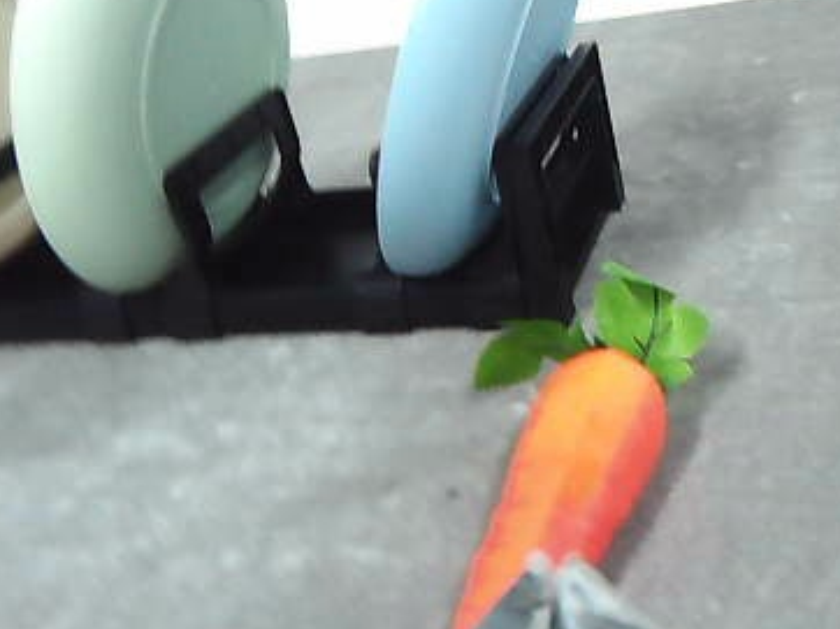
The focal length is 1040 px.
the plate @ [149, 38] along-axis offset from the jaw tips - 12.1 in
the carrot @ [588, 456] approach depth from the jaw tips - 6.2 in
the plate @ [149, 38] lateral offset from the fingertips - left: 6.1 in
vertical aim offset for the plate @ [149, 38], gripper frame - up: 2.1 in
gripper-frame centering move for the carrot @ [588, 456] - right: 0.4 in / down: 2.2 in
